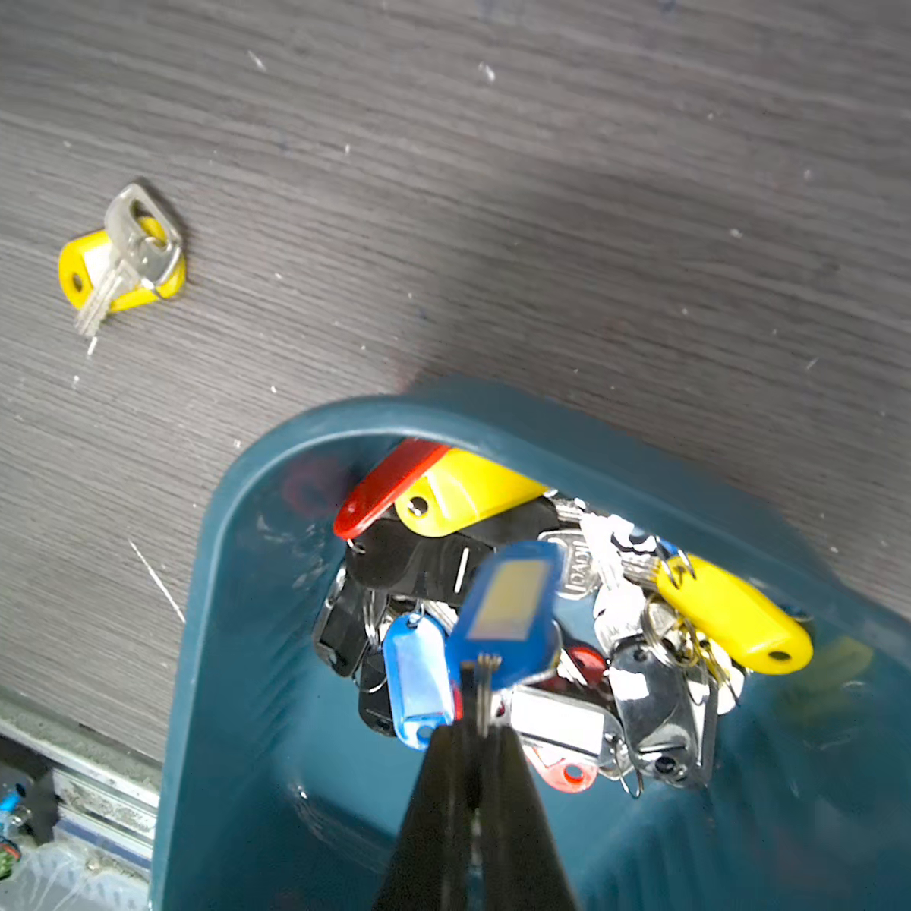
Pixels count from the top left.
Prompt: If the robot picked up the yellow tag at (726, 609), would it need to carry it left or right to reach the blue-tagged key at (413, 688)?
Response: Left

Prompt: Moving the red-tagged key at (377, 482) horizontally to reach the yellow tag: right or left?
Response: Right

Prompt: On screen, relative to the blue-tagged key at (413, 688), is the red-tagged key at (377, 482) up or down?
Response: Up

